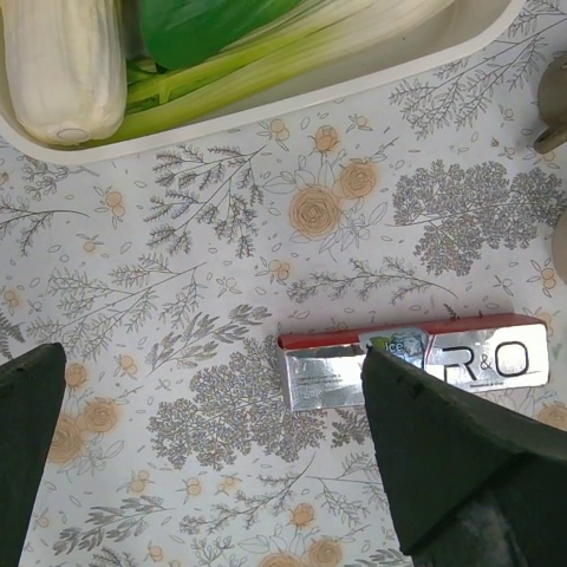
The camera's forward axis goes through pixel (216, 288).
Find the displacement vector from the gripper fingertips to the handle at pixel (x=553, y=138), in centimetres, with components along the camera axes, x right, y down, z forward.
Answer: (23.7, -12.3, 20.0)
